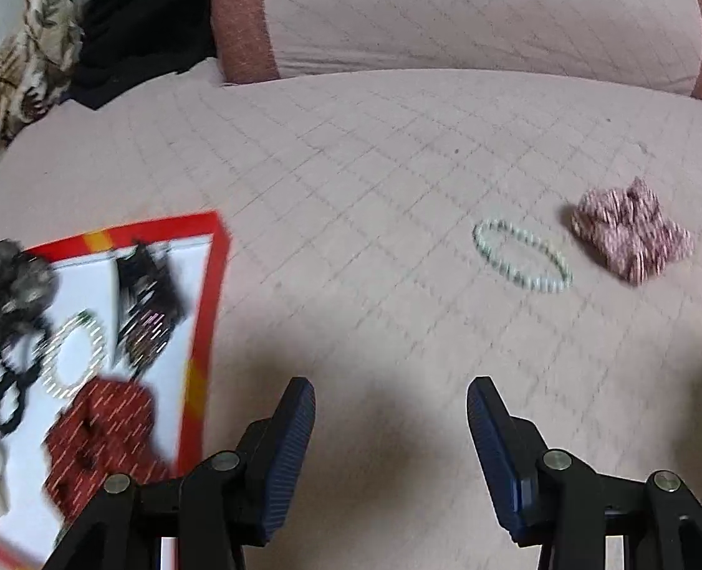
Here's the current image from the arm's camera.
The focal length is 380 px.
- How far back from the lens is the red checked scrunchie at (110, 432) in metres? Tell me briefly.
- 0.165 meters, roughly.
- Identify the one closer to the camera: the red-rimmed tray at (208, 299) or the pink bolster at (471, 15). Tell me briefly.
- Going with the red-rimmed tray.
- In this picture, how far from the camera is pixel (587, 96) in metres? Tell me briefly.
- The depth is 0.347 meters.
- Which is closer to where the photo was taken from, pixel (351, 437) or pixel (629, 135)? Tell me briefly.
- Pixel (351, 437) is nearer.
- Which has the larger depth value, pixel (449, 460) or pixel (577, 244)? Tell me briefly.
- That's pixel (577, 244).
